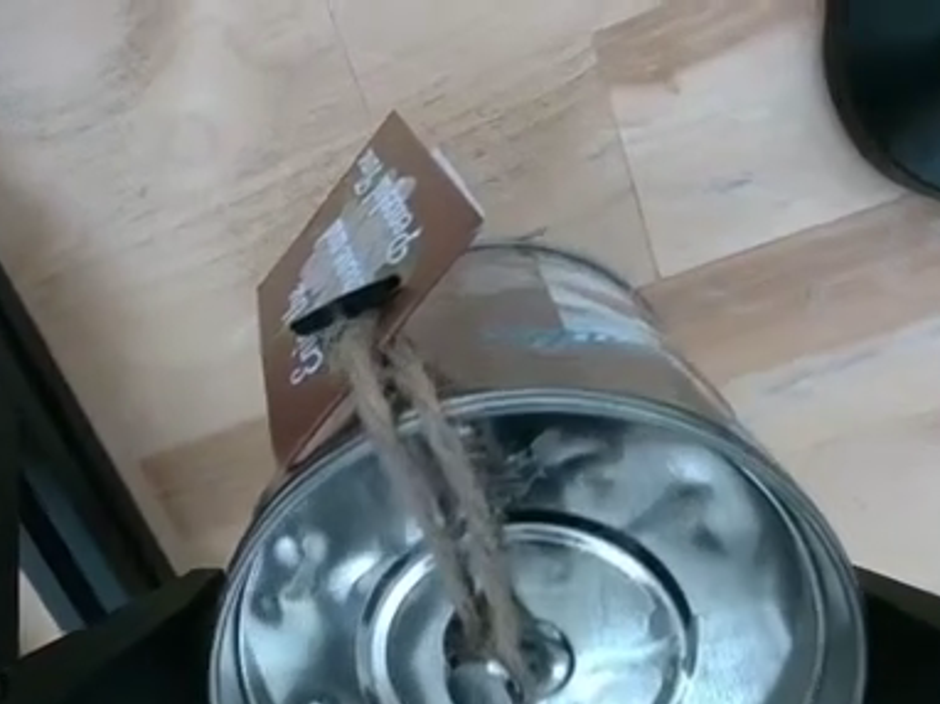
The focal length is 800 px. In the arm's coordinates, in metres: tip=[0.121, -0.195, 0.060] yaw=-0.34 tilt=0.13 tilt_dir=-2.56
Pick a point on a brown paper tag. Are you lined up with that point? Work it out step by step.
Brown paper tag: at (394, 222)
Spot straight below the gripper: (505, 590)
Gap right in the image ≈ -0.015 m
Gap up in the image ≈ 0.048 m
Image right, in the arm's axes = (cos(yaw), sin(yaw)) = (cos(-0.34), sin(-0.34)) = (0.943, -0.333)
Image up, in the arm's axes = (-sin(yaw), cos(yaw)) = (0.333, 0.943)
Move = gap right × image right + gap up × image up = -0.015 × (0.943, -0.333) + 0.048 × (0.333, 0.943) = (0.002, 0.050) m
New position = tip + move = (0.121, -0.195) + (0.002, 0.050) = (0.123, -0.145) m
Distance to move = √(0.002² + 0.050²) = 0.050 m
Lined up (within 0.02 m)? 0.050 ≥ 0.02, so no
